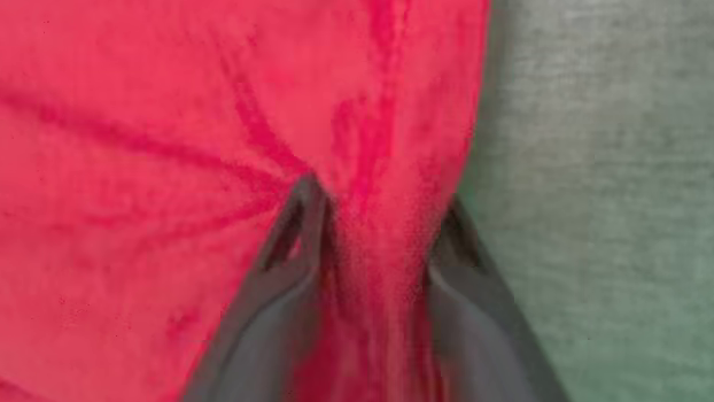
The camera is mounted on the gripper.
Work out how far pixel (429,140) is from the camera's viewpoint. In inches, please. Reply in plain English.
Seen from the camera, pixel (429,140) lies at a depth of 3.4 inches.
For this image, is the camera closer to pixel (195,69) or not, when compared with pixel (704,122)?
No.
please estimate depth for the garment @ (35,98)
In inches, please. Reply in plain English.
The garment @ (35,98) is at a depth of 4.5 inches.
